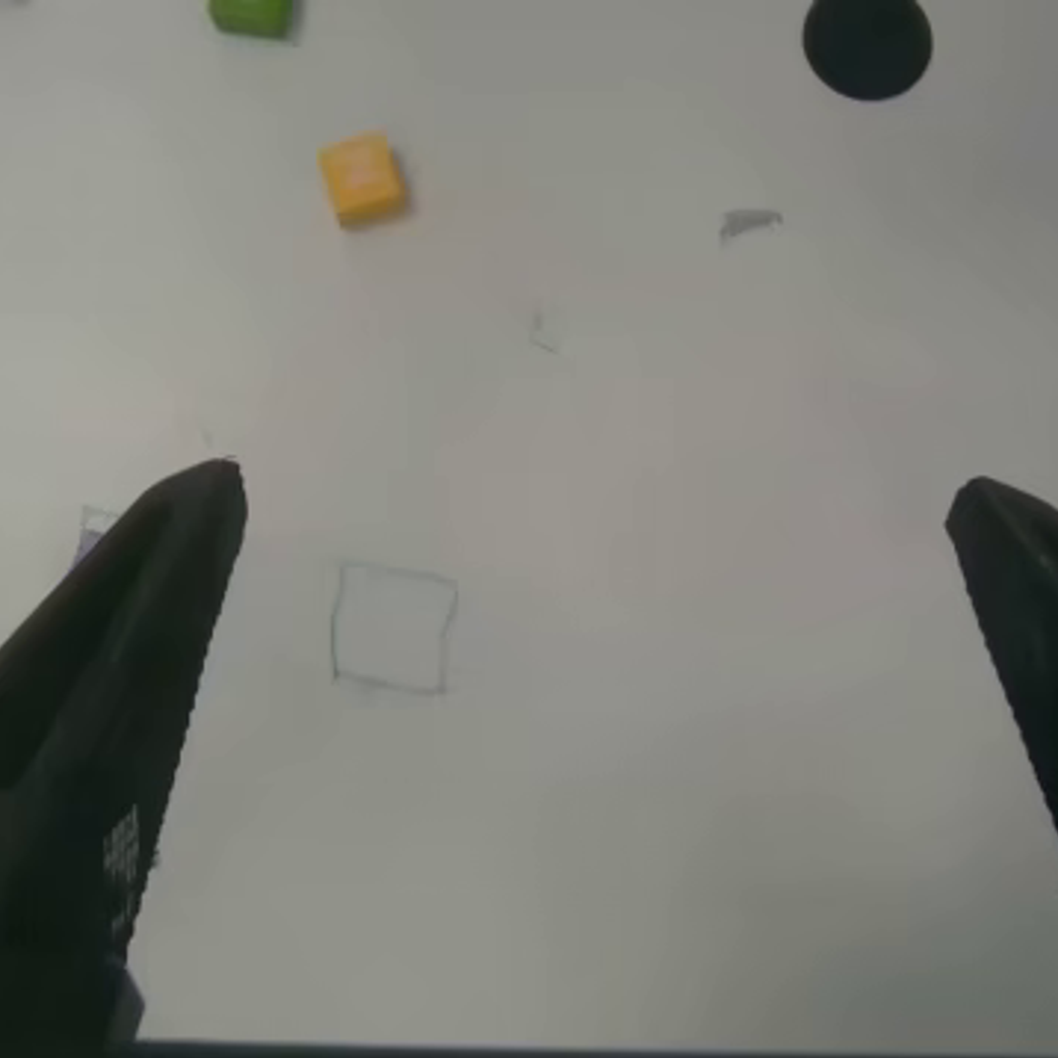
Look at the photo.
From the image, the width of the square at 394,607 is estimated at 1.9 inches.
